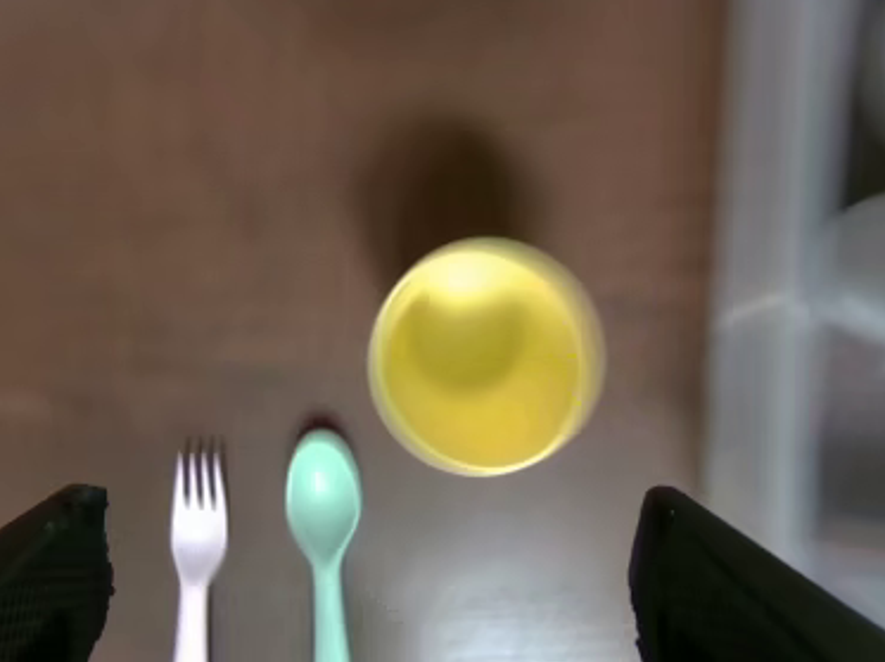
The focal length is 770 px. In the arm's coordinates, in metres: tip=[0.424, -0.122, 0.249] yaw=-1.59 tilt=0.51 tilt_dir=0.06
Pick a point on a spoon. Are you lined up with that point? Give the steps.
Spoon: pixel (323, 501)
Where the gripper would land: (377, 373)
Offset right in the picture ≈ -0.024 m
Offset up in the picture ≈ -0.062 m
Picture right, in the arm's axes = (cos(yaw), sin(yaw)) = (cos(-1.59), sin(-1.59)) = (-0.019, -1.000)
Picture up, in the arm's axes = (-sin(yaw), cos(yaw)) = (1.000, -0.019)
Move = offset right × picture right + offset up × picture up = -0.024 × (-0.019, -1.000) + (-0.062) × (1.000, -0.019) = (-0.062, 0.025) m
New position = tip + move = (0.424, -0.122) + (-0.062, 0.025) = (0.362, -0.097) m
Length of the move = √((-0.062)² + 0.025²) = 0.067 m
Lined up (within 0.02 m)? 0.067 ≥ 0.02, so no
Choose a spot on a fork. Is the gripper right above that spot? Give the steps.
Fork: pixel (198, 525)
Where the gripper would land: (377, 373)
Offset right in the picture ≈ -0.082 m
Offset up in the picture ≈ -0.077 m
Picture right, in the arm's axes = (cos(yaw), sin(yaw)) = (cos(-1.59), sin(-1.59)) = (-0.019, -1.000)
Picture up, in the arm's axes = (-sin(yaw), cos(yaw)) = (1.000, -0.019)
Move = offset right × picture right + offset up × picture up = -0.082 × (-0.019, -1.000) + (-0.077) × (1.000, -0.019) = (-0.075, 0.083) m
New position = tip + move = (0.424, -0.122) + (-0.075, 0.083) = (0.349, -0.039) m
Length of the move = √((-0.075)² + 0.083²) = 0.112 m
Lined up (within 0.02 m)? 0.112 ≥ 0.02, so no
